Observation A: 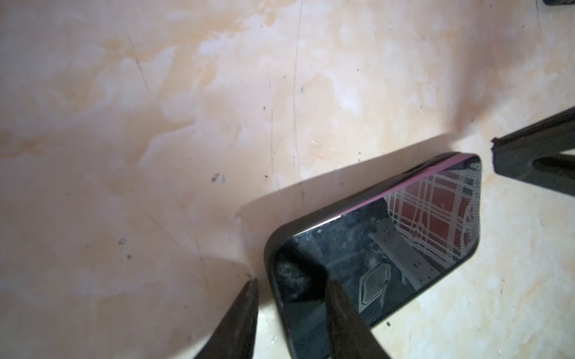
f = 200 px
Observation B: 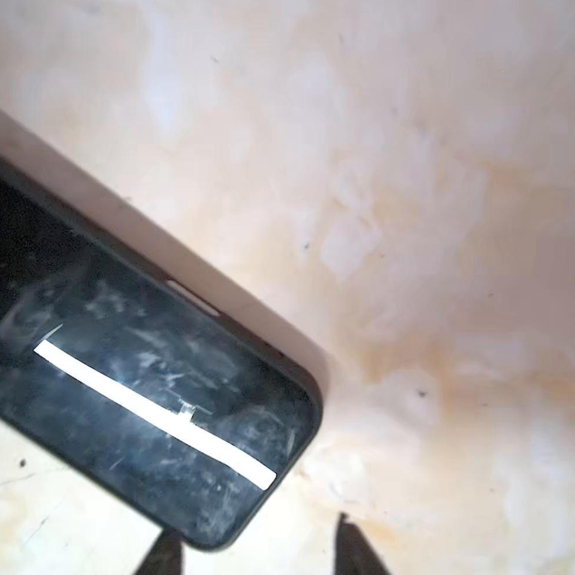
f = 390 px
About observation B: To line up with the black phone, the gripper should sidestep left.
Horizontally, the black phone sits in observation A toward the right.
